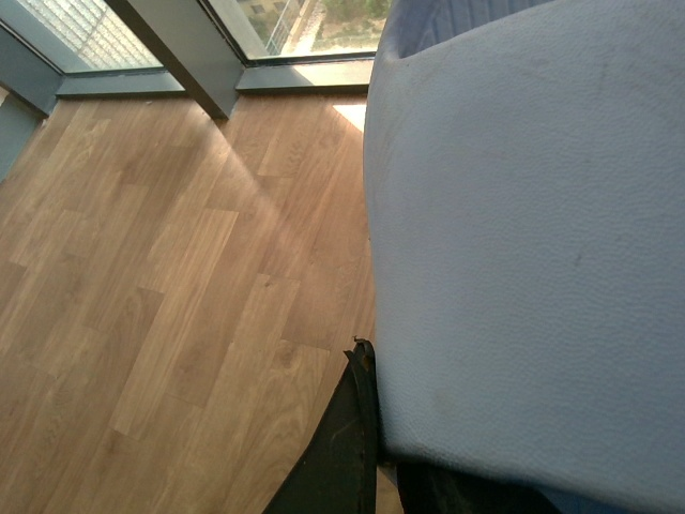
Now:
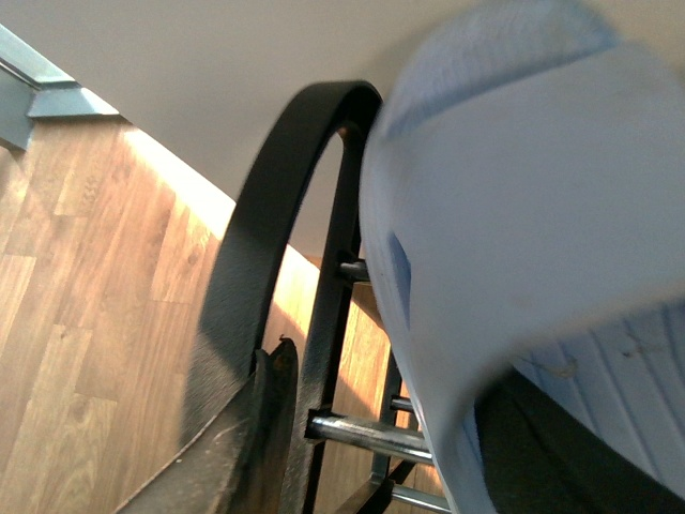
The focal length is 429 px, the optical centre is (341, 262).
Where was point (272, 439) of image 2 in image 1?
on the gripper
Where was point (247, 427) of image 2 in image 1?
on the gripper
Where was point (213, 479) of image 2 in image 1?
on the gripper
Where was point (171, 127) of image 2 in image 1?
hidden
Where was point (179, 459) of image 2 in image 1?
on the gripper
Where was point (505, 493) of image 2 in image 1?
on the gripper
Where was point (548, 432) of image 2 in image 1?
on the gripper
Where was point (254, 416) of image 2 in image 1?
on the gripper
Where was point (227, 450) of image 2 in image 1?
on the gripper
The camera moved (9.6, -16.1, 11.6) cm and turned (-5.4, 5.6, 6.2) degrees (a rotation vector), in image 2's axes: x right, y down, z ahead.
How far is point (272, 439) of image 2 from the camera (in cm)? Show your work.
Match in image 1: it moves with the camera, so can't triangulate
Depth by eye ≈ 7.5 cm
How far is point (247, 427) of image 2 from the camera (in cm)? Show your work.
Match in image 1: it moves with the camera, so can't triangulate
Depth by eye ≈ 7.0 cm
